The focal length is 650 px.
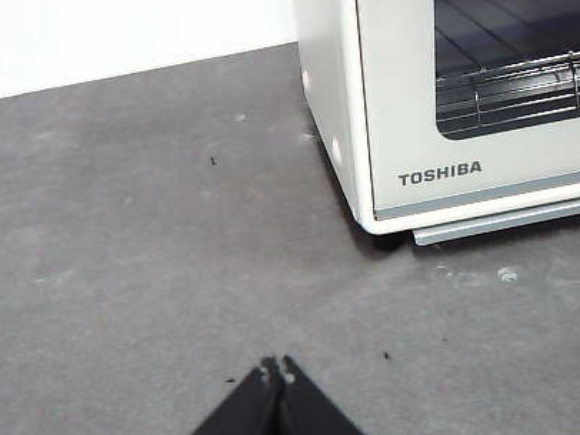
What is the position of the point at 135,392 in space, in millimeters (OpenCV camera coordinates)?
(-72, 82, 298)

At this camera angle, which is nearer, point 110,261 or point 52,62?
point 110,261

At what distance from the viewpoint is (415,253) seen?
359 millimetres

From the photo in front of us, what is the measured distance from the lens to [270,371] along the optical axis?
0.390 ft

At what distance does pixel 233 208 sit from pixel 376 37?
17.9 cm

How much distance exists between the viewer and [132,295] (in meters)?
0.363

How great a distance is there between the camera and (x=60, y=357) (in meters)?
0.326

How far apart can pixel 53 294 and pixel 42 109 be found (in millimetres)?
349

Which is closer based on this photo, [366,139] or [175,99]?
[366,139]

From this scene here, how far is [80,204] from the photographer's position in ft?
1.538

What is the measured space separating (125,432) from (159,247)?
0.148 meters

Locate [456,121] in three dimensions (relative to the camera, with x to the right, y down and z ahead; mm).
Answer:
(79, -45, 312)

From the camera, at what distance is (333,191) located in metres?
0.430

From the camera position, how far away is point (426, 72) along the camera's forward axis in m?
0.297

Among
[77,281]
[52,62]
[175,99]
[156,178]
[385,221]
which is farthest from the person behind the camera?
[52,62]

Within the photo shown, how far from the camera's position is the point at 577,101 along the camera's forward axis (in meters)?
0.314

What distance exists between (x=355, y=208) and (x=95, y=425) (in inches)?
6.50

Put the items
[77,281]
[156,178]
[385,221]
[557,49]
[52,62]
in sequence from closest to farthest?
[557,49] < [385,221] < [77,281] < [156,178] < [52,62]

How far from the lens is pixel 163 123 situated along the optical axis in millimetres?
579

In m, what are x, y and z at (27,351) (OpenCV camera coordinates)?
(-0.137, 0.070, 0.334)

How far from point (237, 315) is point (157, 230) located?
11.4 cm

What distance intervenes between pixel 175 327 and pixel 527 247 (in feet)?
0.628

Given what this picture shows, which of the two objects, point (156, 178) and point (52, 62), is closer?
point (156, 178)
